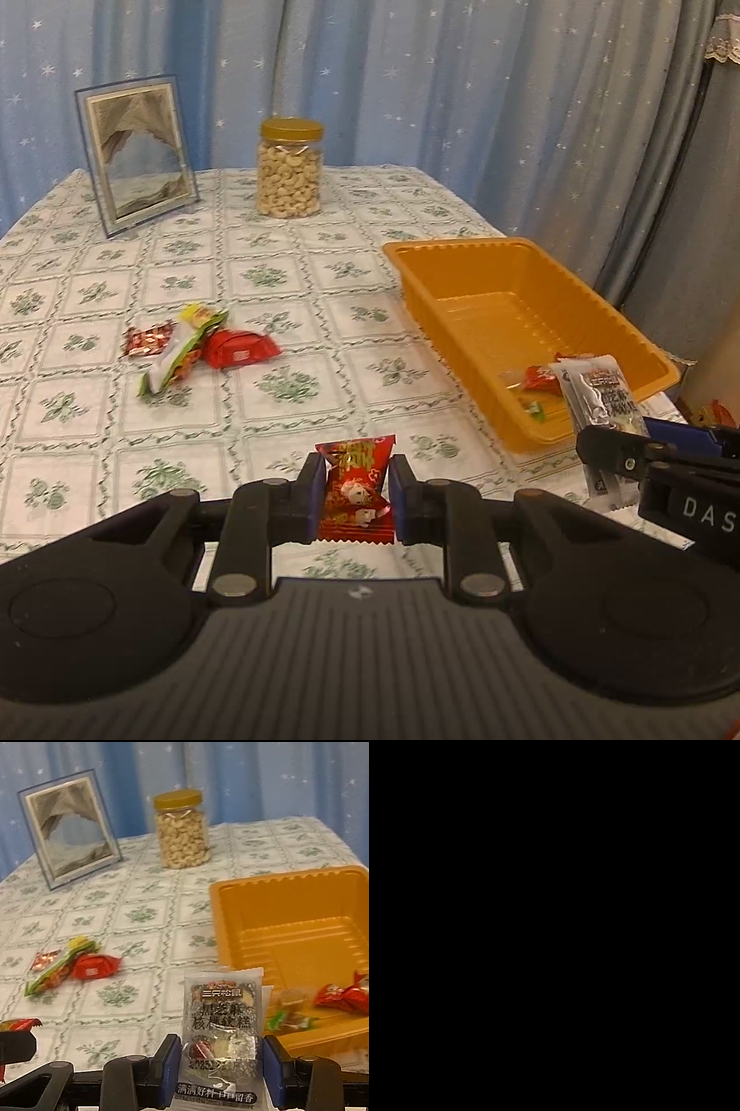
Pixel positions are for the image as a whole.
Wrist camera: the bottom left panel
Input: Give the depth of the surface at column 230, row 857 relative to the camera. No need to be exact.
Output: 0.66 m.
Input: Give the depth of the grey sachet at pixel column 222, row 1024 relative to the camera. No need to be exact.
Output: 0.14 m.
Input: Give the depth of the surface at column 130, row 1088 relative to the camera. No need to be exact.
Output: 0.08 m.
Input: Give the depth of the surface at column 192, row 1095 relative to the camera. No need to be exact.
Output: 0.12 m.
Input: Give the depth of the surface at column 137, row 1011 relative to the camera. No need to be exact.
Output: 0.36 m.
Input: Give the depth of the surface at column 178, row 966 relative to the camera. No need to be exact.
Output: 0.41 m.
